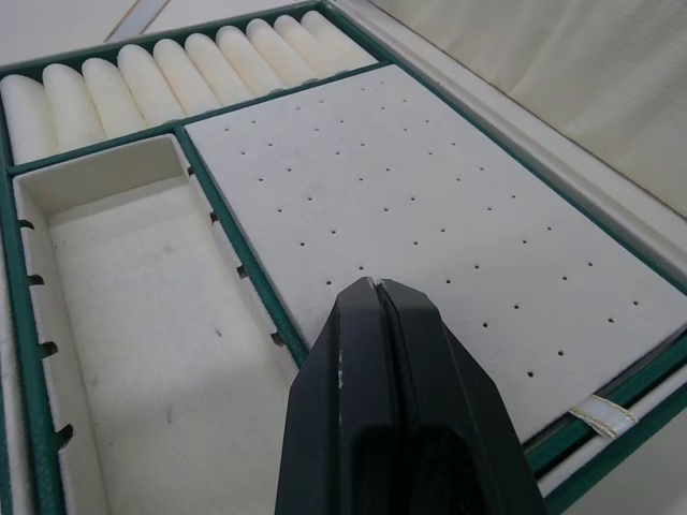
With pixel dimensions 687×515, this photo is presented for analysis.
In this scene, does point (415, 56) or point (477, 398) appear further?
point (415, 56)

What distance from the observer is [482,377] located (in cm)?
6.9

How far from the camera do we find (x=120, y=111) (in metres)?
0.15

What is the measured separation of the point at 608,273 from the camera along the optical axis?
113mm

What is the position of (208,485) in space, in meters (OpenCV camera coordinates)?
(-0.031, 0.053, 0.098)

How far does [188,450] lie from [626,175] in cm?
15.9

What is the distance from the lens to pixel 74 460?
8.7 cm

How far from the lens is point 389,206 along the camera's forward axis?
4.99 inches

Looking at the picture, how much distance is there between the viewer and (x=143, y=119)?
15.4 cm

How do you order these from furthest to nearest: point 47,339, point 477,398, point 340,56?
point 340,56
point 47,339
point 477,398

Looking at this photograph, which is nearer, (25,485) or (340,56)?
(25,485)

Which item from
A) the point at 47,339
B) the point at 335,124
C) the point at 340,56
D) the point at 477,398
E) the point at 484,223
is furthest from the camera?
the point at 340,56

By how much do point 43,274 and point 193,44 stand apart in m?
0.12

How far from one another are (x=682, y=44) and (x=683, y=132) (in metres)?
0.03

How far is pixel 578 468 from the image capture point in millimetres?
84

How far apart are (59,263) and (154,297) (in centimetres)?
3.4

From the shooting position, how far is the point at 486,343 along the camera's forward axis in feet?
0.33

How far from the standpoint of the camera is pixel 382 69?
17.0 centimetres

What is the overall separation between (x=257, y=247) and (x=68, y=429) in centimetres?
5.9

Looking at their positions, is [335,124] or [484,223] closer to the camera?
[484,223]

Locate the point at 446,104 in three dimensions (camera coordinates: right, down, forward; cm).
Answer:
(3.9, -5.8, 15.7)

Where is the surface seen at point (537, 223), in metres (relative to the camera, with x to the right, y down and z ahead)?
(0.058, -0.011, 0.124)

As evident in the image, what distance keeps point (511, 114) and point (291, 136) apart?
82 millimetres
